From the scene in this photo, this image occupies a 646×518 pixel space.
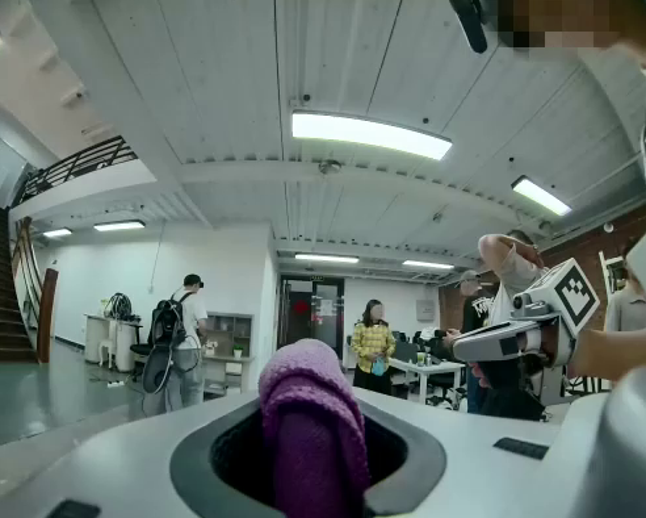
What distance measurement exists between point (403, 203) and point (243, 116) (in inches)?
85.58

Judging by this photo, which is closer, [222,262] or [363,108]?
[363,108]

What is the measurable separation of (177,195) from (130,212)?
121.9cm

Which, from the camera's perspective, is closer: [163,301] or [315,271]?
[163,301]

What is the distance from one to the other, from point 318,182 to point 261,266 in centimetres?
151.7

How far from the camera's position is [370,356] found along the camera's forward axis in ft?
6.231

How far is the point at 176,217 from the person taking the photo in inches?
114.21

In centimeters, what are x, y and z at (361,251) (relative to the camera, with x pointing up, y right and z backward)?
(15.4, 78.9, -404.0)

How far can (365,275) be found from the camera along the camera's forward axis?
4.827 metres

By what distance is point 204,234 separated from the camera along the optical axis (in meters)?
2.948

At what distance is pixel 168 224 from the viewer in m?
2.925

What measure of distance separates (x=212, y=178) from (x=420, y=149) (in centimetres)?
200.1

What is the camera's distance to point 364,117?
1201 mm

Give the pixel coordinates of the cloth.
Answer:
(314, 467)

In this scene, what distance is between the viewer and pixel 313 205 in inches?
110.81

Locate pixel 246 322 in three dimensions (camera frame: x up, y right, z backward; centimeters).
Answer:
(-88.5, -108.4, -255.4)

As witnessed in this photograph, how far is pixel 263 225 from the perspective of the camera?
313.7 centimetres

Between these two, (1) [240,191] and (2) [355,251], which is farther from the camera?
(2) [355,251]
